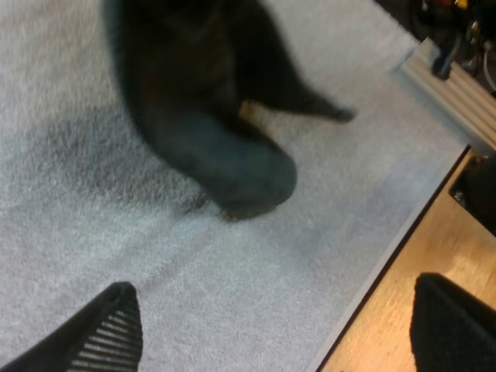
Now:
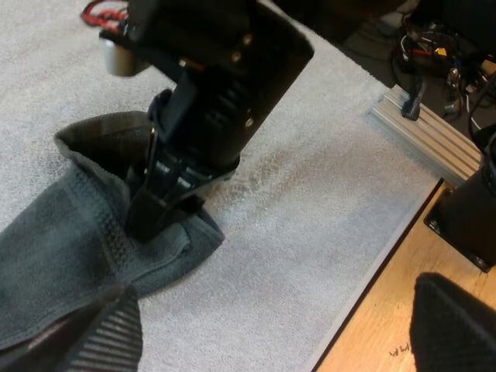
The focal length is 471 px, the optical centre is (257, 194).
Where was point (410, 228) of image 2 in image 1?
[434, 199]
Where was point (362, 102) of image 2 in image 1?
[389, 57]
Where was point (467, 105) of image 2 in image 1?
[485, 63]
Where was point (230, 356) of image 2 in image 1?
[246, 334]
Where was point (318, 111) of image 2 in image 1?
[342, 66]
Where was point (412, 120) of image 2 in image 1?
[442, 80]
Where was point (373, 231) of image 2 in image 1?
[397, 201]
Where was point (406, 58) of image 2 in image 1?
[425, 6]
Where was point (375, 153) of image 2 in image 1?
[401, 115]
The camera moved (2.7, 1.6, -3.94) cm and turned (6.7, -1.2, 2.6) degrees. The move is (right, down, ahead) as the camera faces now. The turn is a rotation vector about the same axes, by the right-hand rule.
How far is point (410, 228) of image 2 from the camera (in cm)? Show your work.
Match in image 1: (434, 199)
Lens distortion: small
With the camera's turn undone = (434, 199) rotated by (-6.7, 1.2, -2.6) degrees = (448, 246)
Parallax in x = 448 - 410 = 38 px
Pixels from centre = 448 - 257 = 191 px
Depth = (focal length * move right - pixels from centre * move ahead) / parallax = (471 * 2.7 - 191 * (-3.94)) / 38 = (1271.7 - (-752.54)) / 38 = 2024.24 / 38 = 53.3 cm
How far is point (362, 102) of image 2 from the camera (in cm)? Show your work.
Match in image 1: (389, 57)
Lens distortion: small
With the camera's turn undone = (389, 57) rotated by (-6.7, 1.2, -2.6) degrees = (391, 109)
Parallax in x = 391 - 362 = 29 px
Pixels from centre = 391 - 257 = 134 px
Depth = (focal length * move right - pixels from centre * move ahead) / parallax = (471 * 2.7 - 134 * (-3.94)) / 29 = (1271.7 - (-527.96)) / 29 = 1799.66 / 29 = 62.1 cm
